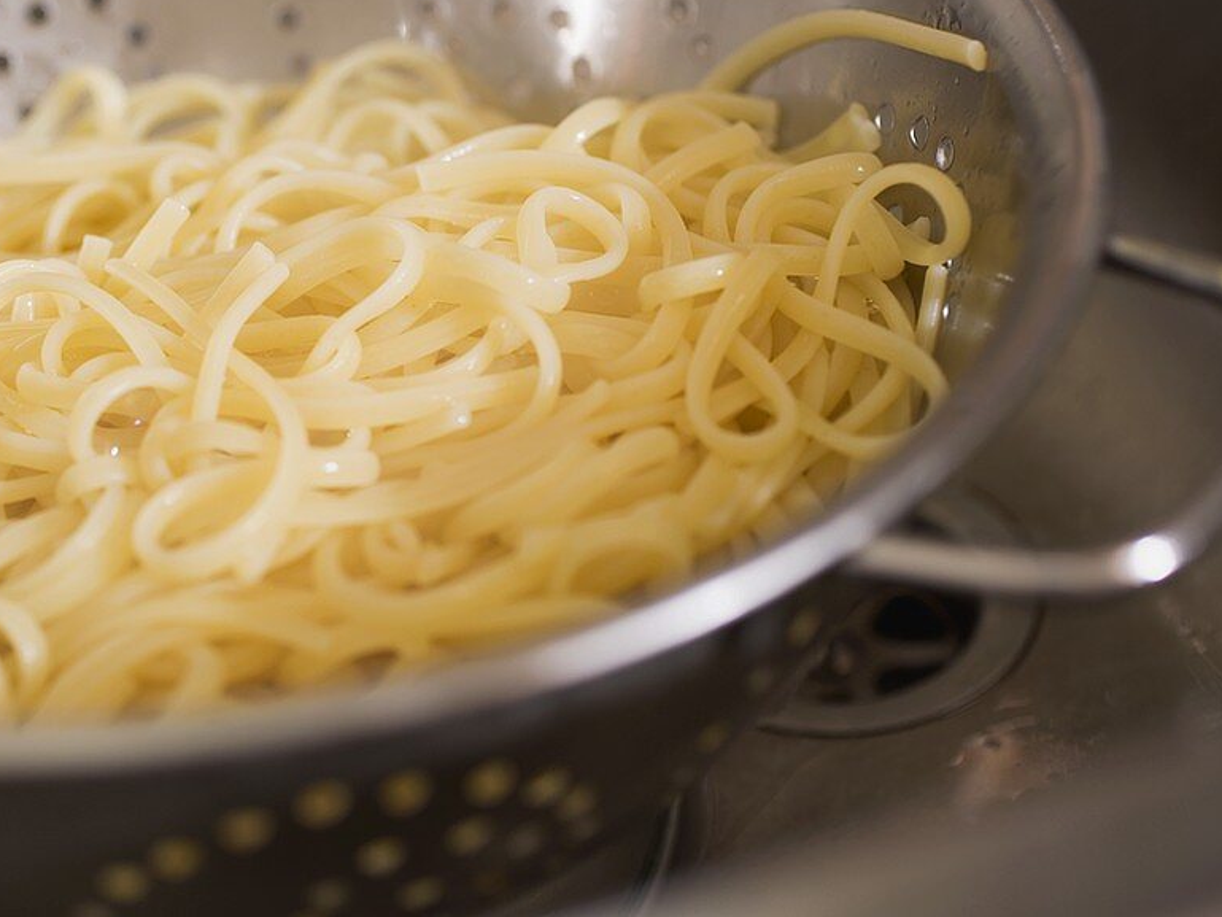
**depth from camera for the drain strainer**
around 55.9 cm

